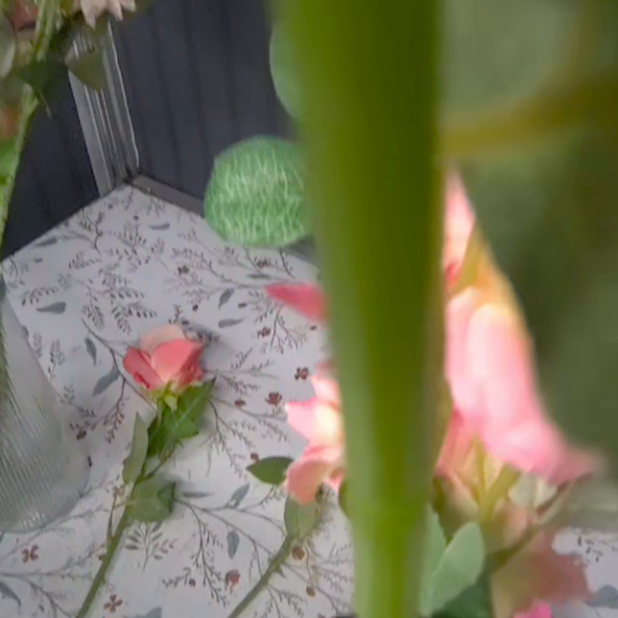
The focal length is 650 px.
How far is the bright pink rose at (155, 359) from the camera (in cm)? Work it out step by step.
Physical span ≈ 6.8 cm
Opposite edges: (123, 363), (199, 355)
Span in the image = √((199 − 123)² + (363 − 355)²) = 76 px
Depth = focal length × physical span / span in the image = 650 × 6.8 / 76 = 58.2 cm
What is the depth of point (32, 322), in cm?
68.9
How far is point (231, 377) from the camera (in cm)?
64.9
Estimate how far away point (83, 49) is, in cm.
43.3
